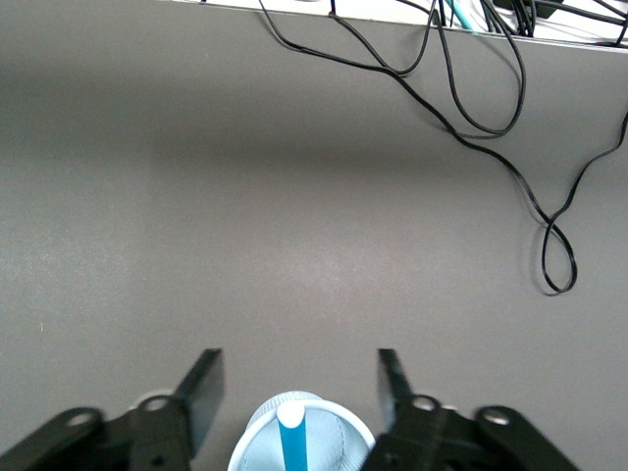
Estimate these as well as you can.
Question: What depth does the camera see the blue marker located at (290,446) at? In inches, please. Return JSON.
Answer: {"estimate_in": 8.0}

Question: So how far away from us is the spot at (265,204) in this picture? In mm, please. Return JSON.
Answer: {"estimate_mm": 354}

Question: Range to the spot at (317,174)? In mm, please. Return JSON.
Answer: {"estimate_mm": 372}

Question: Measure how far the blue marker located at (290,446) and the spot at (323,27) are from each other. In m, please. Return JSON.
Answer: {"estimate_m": 0.414}

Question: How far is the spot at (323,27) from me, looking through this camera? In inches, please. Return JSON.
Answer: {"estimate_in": 16.7}

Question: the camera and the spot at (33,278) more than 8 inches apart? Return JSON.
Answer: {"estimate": true}

